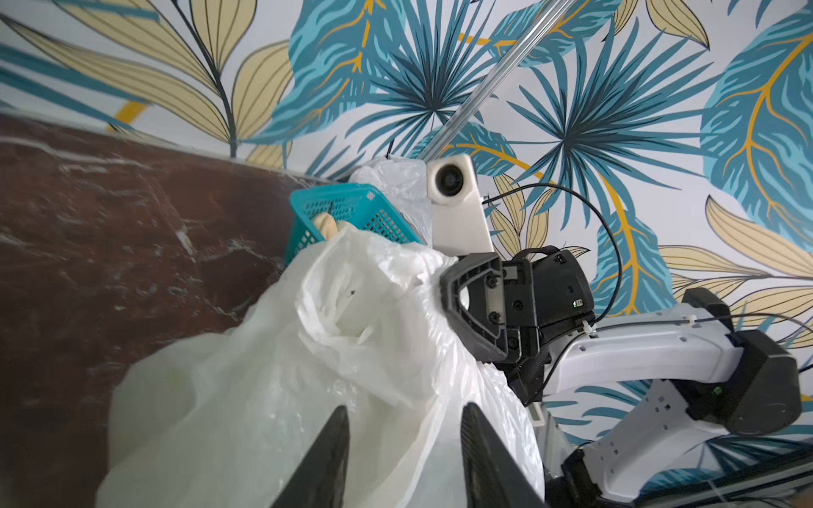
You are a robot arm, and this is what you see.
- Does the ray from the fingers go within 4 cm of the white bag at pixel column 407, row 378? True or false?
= true
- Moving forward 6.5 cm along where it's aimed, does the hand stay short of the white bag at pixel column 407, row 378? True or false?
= false
